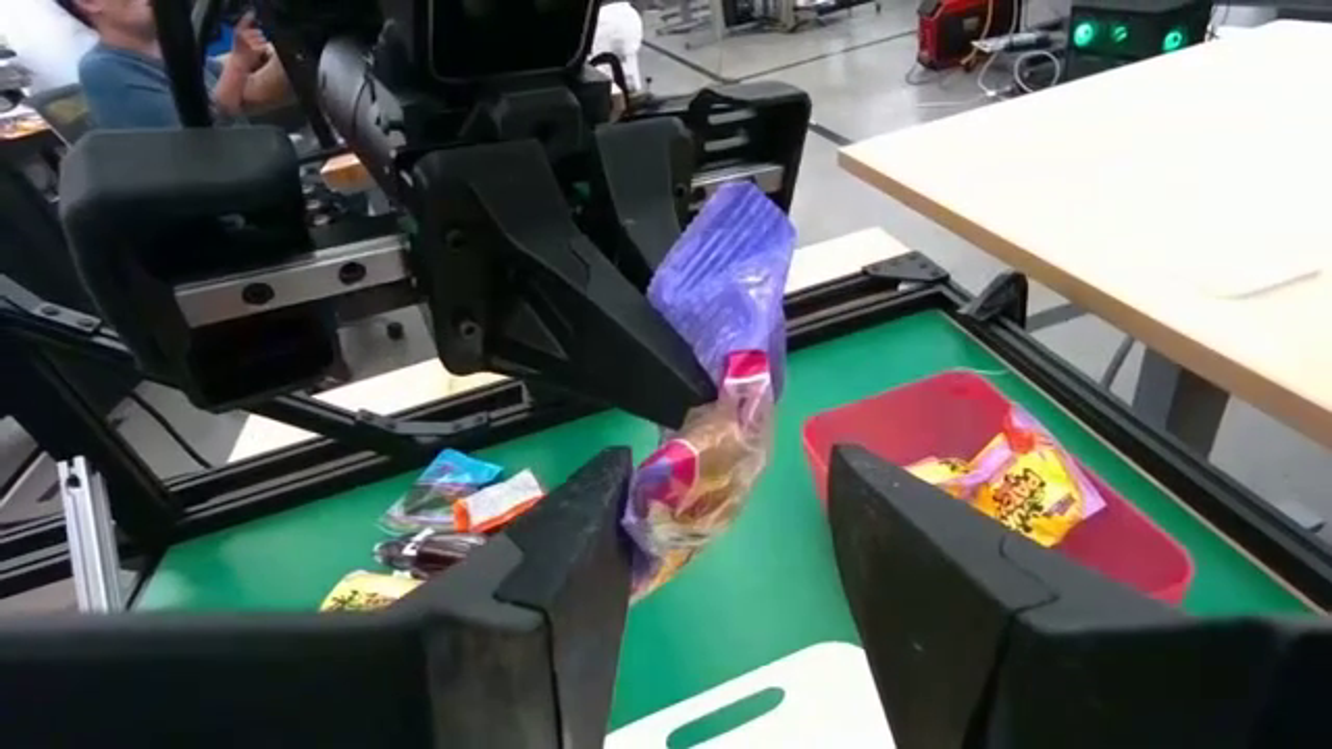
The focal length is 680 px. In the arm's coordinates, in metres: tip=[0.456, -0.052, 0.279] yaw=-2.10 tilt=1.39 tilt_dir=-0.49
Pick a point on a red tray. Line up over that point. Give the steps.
Red tray: at (1135, 546)
Spot straight below the gripper: (727, 489)
Gap right in the image ≈ 0.185 m
Gap up in the image ≈ 0.161 m (measured parallel to the ground, though from here the point appears below the landing spot)
Image right, in the arm's axes = (cos(yaw), sin(yaw)) = (cos(-2.10), sin(-2.10)) = (-0.505, -0.863)
Image up, in the arm's axes = (-sin(yaw), cos(yaw)) = (0.863, -0.505)
Move = gap right · image right + gap up · image up = 0.185 · (-0.505, -0.863) + 0.161 · (0.863, -0.505) = (0.046, -0.241) m
Target = tip + move = (0.456, -0.052) + (0.046, -0.241) = (0.502, -0.293) m
Length of the move = √(0.046² + (-0.241)²) = 0.245 m
Lined up already (within 0.02 m)? 0.245 ≥ 0.02, so no
